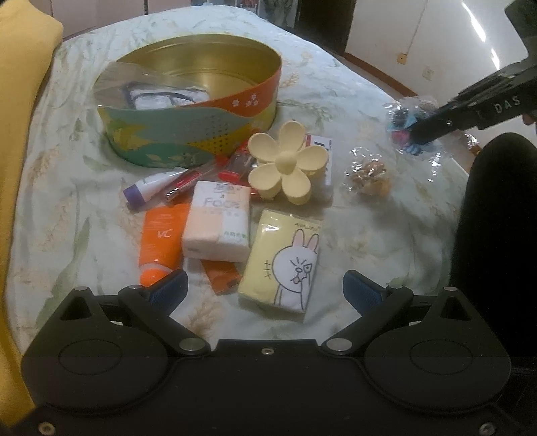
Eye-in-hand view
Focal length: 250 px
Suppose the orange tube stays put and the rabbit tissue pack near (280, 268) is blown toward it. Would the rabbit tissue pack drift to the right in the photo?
no
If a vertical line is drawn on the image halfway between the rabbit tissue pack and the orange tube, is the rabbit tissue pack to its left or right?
right
